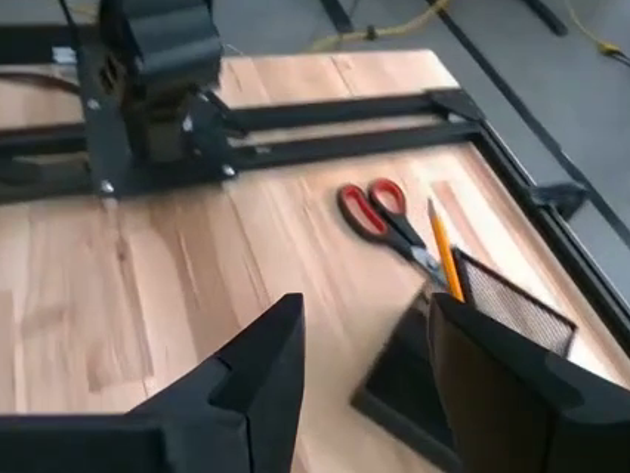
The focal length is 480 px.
To tap the orange pencil at <444, 250> on the edge nearest to the gripper, which edge should the gripper aim for, right or left as seen by the camera? left
If I rotate the picture 270 degrees clockwise, is the gripper above or below the orange pencil at <444, 250>? below
